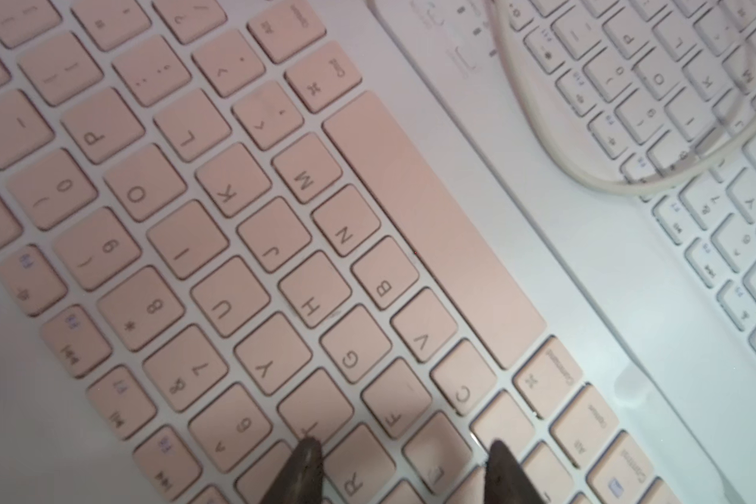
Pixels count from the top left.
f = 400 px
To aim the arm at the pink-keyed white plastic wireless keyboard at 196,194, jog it 0.051 m to the left and 0.051 m up.
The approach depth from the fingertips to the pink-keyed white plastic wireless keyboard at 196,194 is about 0.032 m.
